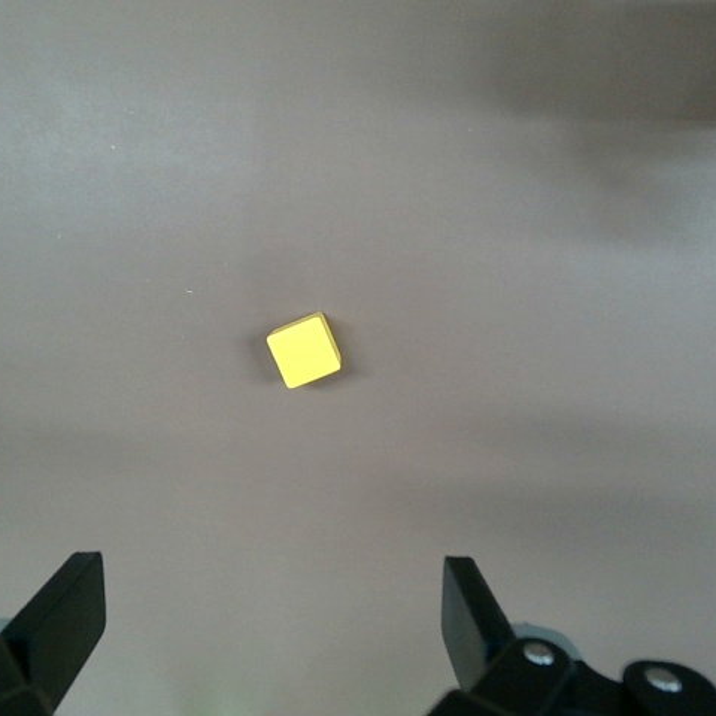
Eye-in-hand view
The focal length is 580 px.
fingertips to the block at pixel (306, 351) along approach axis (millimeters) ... 332
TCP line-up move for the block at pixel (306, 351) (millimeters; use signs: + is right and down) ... (5, -29)
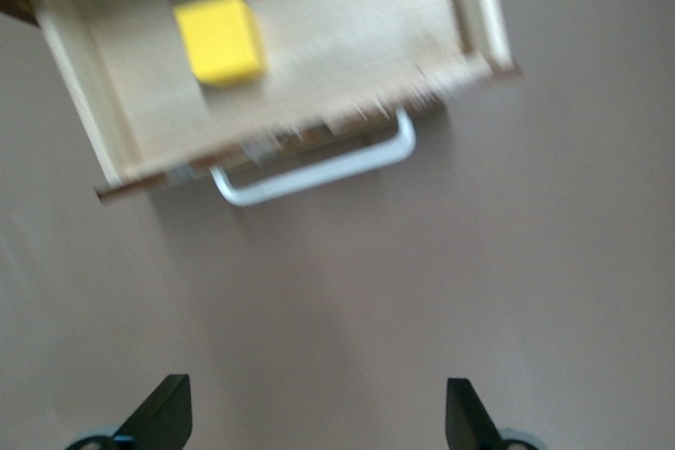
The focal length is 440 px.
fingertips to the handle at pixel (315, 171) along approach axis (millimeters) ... 228
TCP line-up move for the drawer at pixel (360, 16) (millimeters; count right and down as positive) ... (20, -214)
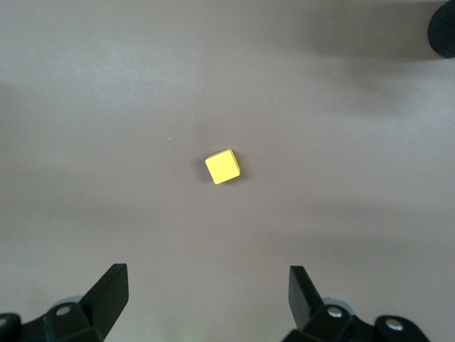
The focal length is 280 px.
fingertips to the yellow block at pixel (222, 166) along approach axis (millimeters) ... 340
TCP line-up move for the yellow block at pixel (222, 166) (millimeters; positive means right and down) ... (2, -31)
